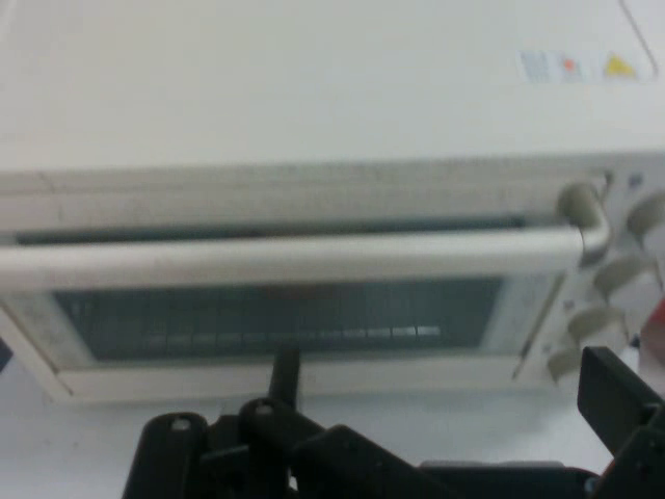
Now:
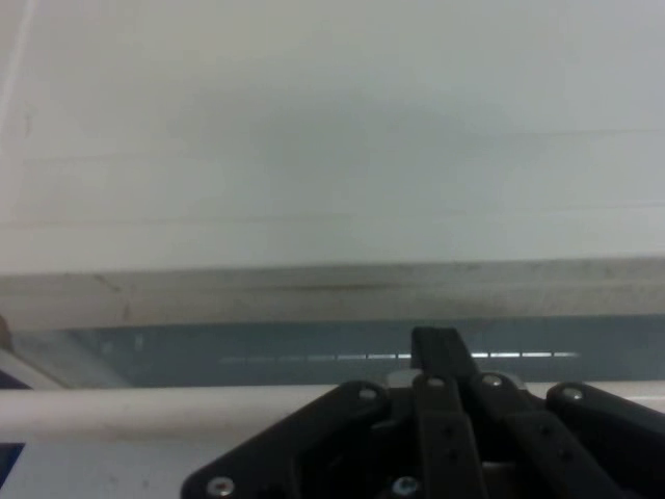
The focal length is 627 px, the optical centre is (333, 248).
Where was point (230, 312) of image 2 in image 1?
[133, 211]
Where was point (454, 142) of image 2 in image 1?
[287, 101]
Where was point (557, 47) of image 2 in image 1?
[359, 50]
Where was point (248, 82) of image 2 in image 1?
[155, 67]
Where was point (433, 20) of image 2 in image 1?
[282, 34]
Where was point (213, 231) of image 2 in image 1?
[121, 148]
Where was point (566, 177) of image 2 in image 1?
[354, 119]
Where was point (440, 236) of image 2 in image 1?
[270, 150]
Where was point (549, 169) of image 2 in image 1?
[344, 115]
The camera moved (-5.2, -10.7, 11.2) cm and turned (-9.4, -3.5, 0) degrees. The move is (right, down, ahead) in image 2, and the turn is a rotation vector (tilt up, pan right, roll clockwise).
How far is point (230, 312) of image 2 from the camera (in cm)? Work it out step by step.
Match in image 1: (133, 211)
Lens distortion: small
With the camera's turn undone = (133, 211) rotated by (9.4, 3.5, 0) degrees = (170, 107)
Disparity in y = 107 − 312 = -205 px
Pixels from centre = 107 − 248 = -141 px
Depth = (focal length × move down − pixels from centre × move ahead) / disparity = (627 × (-10.7) − (-141) × 11.2) / (-205) = (-6708.9 − (-1579.2)) / (-205) = -5129.7 / (-205) = 25.0 cm
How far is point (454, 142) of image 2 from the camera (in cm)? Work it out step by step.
Match in image 1: (287, 101)
Lens distortion: small
With the camera's turn undone = (287, 101) rotated by (9.4, 3.5, 0) degrees = (324, -12)
Disparity in y = -12 − 142 = -154 px
Pixels from centre = -12 − 248 = -260 px
Depth = (focal length × move down − pixels from centre × move ahead) / disparity = (627 × (-10.7) − (-260) × 11.2) / (-154) = (-6708.9 − (-2912)) / (-154) = -3796.9 / (-154) = 24.7 cm
